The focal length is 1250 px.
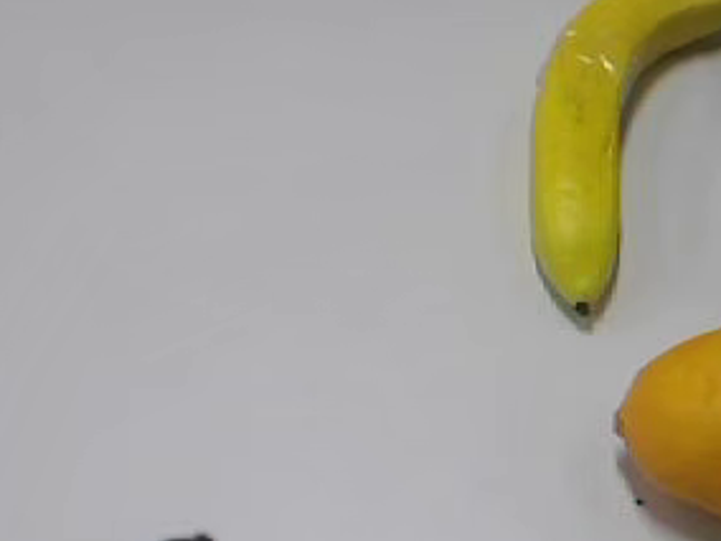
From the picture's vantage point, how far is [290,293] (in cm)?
42.4

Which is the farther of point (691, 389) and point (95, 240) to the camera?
point (95, 240)

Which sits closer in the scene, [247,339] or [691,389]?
[691,389]

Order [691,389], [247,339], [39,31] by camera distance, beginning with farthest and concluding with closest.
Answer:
[39,31], [247,339], [691,389]

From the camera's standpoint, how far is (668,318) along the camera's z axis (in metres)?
0.401

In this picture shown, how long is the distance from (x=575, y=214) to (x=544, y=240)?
13 millimetres

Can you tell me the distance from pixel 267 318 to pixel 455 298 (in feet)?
0.206

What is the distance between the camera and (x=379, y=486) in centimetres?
36.8

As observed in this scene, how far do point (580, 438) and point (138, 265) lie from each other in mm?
166

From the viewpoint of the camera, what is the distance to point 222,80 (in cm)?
50.5

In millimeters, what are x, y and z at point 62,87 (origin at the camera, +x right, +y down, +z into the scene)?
(-118, -72, 510)

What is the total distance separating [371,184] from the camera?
0.457m

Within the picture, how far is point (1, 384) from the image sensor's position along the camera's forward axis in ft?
1.344

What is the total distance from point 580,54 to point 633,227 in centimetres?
6.9

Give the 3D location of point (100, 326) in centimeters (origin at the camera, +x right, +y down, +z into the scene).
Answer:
(-8.6, 1.9, 42.2)

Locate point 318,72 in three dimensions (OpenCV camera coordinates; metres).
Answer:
(-0.016, -0.079, 0.503)

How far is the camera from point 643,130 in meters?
0.464

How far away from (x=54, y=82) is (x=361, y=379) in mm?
201

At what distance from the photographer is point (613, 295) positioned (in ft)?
1.346

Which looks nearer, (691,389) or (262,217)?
(691,389)

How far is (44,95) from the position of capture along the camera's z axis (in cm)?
50.7

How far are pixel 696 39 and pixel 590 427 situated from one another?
192 mm

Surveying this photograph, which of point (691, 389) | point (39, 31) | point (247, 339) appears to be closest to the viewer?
point (691, 389)
